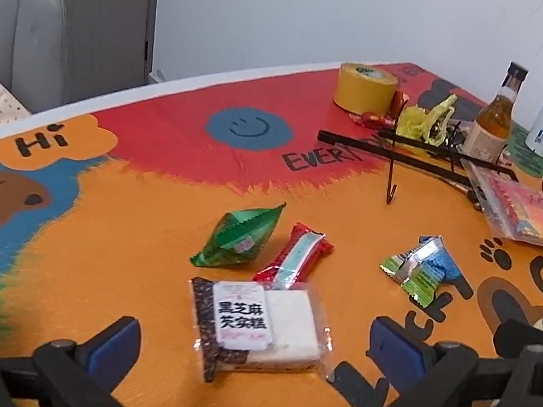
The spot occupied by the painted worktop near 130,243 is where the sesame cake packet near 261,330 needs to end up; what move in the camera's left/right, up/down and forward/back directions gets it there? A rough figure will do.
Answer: left by 0.09 meters, up by 0.04 meters and forward by 0.07 meters
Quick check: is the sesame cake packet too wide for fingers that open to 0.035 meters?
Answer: yes
